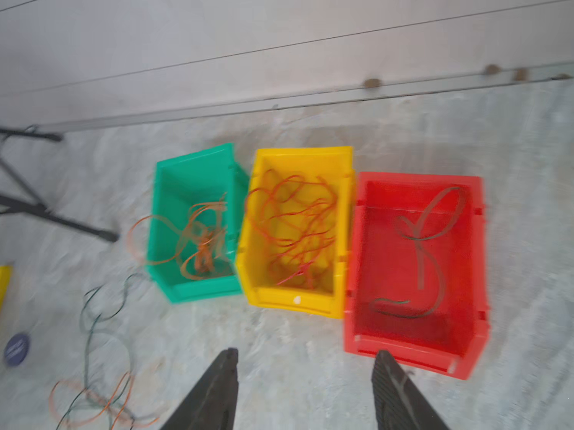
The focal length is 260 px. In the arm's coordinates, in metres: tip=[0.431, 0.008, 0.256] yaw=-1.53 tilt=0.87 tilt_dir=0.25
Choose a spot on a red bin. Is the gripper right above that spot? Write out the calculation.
Red bin: at (416, 309)
Where the gripper would land: (348, 337)
Offset right in the image ≈ 0.078 m
Offset up in the image ≈ 0.028 m
Image right, in the arm's axes = (cos(yaw), sin(yaw)) = (cos(-1.53), sin(-1.53)) = (0.041, -0.999)
Image up, in the arm's axes = (-sin(yaw), cos(yaw)) = (0.999, 0.041)
Move = offset right × image right + offset up × image up = 0.078 × (0.041, -0.999) + 0.028 × (0.999, 0.041) = (0.031, -0.077) m
New position = tip + move = (0.431, 0.008) + (0.031, -0.077) = (0.462, -0.069) m
Length of the move = √(0.031² + (-0.077)²) = 0.083 m
Lined up (within 0.02 m)? 0.083 ≥ 0.02, so no
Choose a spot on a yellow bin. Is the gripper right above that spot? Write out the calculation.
Yellow bin: at (279, 163)
Where the gripper would land: (348, 337)
Offset right in the image ≈ -0.077 m
Offset up in the image ≈ 0.197 m
Image right, in the arm's axes = (cos(yaw), sin(yaw)) = (cos(-1.53), sin(-1.53)) = (0.041, -0.999)
Image up, in the arm's axes = (-sin(yaw), cos(yaw)) = (0.999, 0.041)
Move = offset right × image right + offset up × image up = -0.077 × (0.041, -0.999) + 0.197 × (0.999, 0.041) = (0.194, 0.085) m
New position = tip + move = (0.431, 0.008) + (0.194, 0.085) = (0.625, 0.093) m
Length of the move = √(0.194² + 0.085²) = 0.212 m
Lined up (within 0.02 m)? 0.212 ≥ 0.02, so no
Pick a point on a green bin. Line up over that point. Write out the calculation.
Green bin: at (197, 177)
Where the gripper would land: (348, 337)
Offset right in the image ≈ -0.212 m
Offset up in the image ≈ 0.203 m
Image right, in the arm's axes = (cos(yaw), sin(yaw)) = (cos(-1.53), sin(-1.53)) = (0.041, -0.999)
Image up, in the arm's axes = (-sin(yaw), cos(yaw)) = (0.999, 0.041)
Move = offset right × image right + offset up × image up = -0.212 × (0.041, -0.999) + 0.203 × (0.999, 0.041) = (0.194, 0.220) m
New position = tip + move = (0.431, 0.008) + (0.194, 0.220) = (0.625, 0.228) m
Length of the move = √(0.194² + 0.220²) = 0.293 m
Lined up before moving (within 0.02 m)? 0.293 ≥ 0.02, so no
